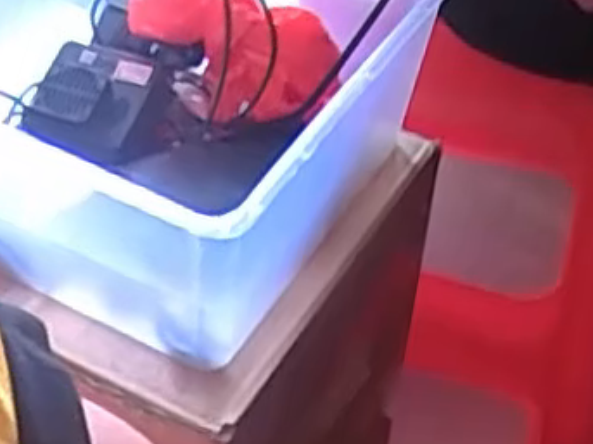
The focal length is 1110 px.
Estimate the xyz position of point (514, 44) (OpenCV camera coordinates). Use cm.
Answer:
(16.1, -13.2, 82.1)

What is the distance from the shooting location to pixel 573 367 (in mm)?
1101

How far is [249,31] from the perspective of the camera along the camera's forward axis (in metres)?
0.738

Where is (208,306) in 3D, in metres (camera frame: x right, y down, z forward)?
(-0.047, 0.045, 0.590)

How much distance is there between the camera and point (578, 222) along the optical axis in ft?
3.356

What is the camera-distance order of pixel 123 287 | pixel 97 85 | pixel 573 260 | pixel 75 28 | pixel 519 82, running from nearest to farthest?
1. pixel 123 287
2. pixel 97 85
3. pixel 75 28
4. pixel 519 82
5. pixel 573 260

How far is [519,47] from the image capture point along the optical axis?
0.821 meters

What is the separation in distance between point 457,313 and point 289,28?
1.477 feet

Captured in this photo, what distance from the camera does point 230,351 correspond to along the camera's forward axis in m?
0.638

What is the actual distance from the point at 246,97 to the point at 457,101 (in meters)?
0.227

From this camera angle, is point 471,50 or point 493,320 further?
point 493,320

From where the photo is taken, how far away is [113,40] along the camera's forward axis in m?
0.788

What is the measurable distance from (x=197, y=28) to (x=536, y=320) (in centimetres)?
49.1

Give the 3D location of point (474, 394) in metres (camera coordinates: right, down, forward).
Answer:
(0.183, 0.178, 1.163)

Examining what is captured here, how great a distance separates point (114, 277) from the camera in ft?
2.035

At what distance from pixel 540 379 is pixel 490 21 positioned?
448 millimetres

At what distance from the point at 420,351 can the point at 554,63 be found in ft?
1.355

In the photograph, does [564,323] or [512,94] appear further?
[564,323]

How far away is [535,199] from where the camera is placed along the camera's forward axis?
1.718 meters

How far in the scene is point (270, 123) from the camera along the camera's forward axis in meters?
0.735

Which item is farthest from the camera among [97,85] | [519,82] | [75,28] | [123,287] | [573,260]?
[573,260]

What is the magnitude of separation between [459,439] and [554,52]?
0.519 meters
